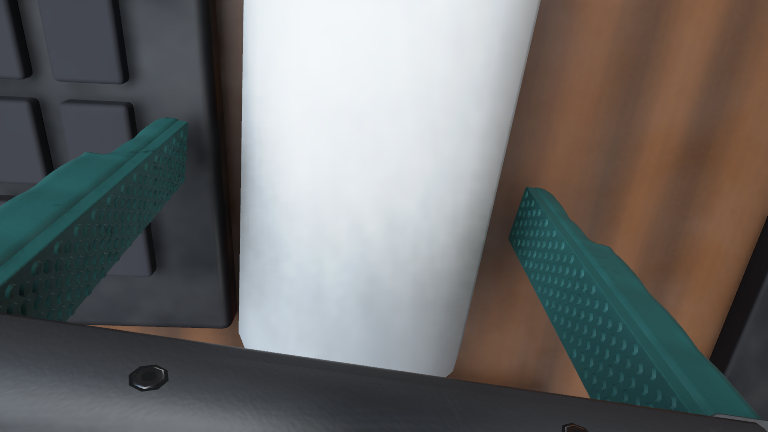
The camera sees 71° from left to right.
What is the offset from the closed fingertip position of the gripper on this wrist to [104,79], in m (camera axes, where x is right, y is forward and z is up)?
(-0.090, -0.014, 0.037)

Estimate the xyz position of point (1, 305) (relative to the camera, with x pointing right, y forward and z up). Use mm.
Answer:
(-69, 96, -16)

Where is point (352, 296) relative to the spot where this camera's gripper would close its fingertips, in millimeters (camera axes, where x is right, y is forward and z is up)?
(1, -47, -37)

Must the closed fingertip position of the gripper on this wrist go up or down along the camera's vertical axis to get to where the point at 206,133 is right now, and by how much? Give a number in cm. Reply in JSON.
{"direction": "up", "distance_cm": 2.0}

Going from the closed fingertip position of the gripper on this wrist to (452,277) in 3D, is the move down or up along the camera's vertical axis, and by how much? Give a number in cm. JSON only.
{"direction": "down", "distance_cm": 3.2}

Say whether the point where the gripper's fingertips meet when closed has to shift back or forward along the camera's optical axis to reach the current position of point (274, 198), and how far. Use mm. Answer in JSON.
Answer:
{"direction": "back", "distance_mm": 49}

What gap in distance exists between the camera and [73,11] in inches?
7.22

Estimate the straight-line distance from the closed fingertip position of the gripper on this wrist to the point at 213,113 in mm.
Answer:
63

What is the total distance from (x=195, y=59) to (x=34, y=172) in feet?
0.255

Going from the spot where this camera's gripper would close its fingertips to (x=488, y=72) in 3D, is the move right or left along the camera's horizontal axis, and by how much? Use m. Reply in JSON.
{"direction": "right", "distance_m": 0.038}

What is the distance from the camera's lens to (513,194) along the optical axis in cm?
24.5

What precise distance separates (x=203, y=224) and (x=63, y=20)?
3.52 inches

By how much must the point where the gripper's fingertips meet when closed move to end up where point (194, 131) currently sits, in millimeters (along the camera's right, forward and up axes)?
(-64, 3, 21)

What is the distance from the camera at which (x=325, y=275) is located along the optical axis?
0.159 meters

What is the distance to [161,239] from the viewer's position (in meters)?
0.230

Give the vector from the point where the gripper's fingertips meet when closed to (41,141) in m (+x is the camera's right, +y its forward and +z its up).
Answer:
(-0.120, -0.003, 0.016)

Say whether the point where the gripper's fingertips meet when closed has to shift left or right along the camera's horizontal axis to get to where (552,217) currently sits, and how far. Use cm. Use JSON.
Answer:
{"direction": "right", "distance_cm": 6.8}

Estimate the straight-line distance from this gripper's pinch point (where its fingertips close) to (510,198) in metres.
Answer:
0.078

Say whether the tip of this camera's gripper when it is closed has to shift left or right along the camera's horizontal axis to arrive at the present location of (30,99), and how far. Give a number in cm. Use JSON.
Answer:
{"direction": "left", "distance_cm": 12.1}

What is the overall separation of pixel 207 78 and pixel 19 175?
8.3cm
